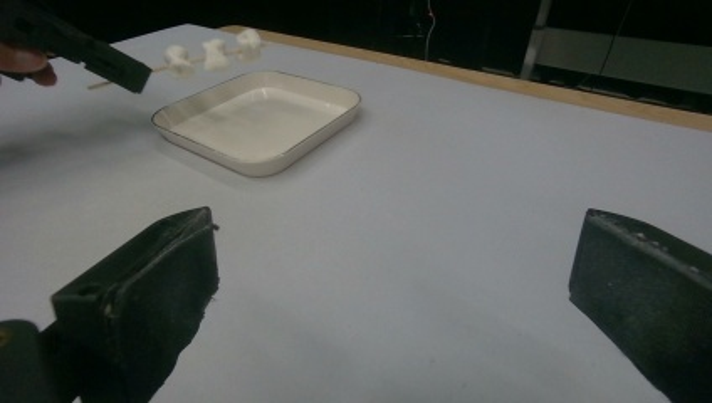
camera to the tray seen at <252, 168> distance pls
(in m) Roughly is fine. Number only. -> 0.27
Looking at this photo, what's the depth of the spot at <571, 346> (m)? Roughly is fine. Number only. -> 0.17
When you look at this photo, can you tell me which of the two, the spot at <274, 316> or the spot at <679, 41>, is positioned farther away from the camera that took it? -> spot at <679, 41>
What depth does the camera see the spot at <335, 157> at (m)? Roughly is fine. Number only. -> 0.30
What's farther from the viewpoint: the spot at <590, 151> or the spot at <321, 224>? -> spot at <590, 151>
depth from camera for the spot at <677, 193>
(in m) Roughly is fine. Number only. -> 0.26
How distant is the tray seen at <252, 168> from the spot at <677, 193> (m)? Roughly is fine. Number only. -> 0.30
